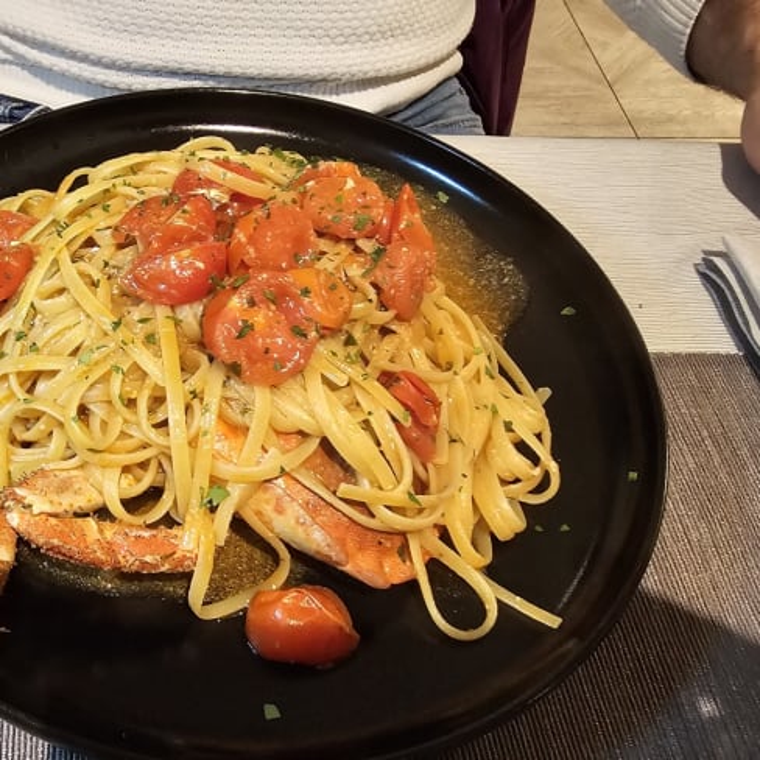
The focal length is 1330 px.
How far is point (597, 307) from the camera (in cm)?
45.7
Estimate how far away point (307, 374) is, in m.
0.42
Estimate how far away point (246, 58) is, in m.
0.51
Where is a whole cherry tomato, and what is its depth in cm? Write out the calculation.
Position in the image: (301, 626)
Edge pixels: (246, 617), (357, 634)
Apparent span = √((357 - 246)² + (634 - 617)²) = 112 px
Physical span ≈ 3.1 cm
Distance from the camera = focal length · physical span / apparent span = 1330 · 3.1 / 112 = 36.8 cm
